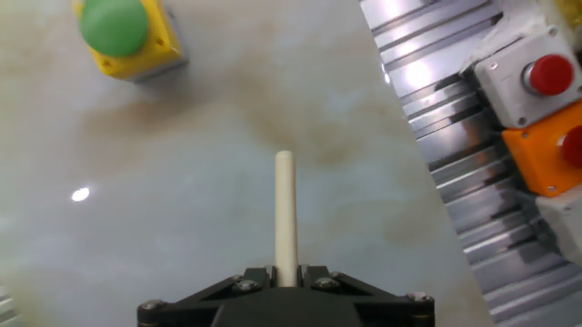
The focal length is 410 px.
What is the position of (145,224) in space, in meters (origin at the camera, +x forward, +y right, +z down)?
(0.421, -0.151, 0.067)

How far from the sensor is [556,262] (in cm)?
40.2

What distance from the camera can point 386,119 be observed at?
0.401 meters

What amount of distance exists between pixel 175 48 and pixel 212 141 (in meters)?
0.101

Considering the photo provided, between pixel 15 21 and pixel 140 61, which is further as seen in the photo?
pixel 15 21

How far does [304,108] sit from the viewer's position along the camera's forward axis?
1.326 ft

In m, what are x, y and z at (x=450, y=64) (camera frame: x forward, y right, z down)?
(0.397, 0.151, -0.091)

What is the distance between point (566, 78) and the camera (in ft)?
1.049

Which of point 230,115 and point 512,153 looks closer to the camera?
point 512,153

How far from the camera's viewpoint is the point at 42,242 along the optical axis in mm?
428

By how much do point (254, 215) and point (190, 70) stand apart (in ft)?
0.519

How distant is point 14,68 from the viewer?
0.415m

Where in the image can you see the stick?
[285, 213]

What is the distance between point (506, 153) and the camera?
0.384m

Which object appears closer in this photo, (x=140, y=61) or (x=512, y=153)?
(x=140, y=61)

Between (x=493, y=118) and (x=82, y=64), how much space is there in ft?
1.329

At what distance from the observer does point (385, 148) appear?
0.403 m

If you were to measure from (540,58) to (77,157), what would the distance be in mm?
432
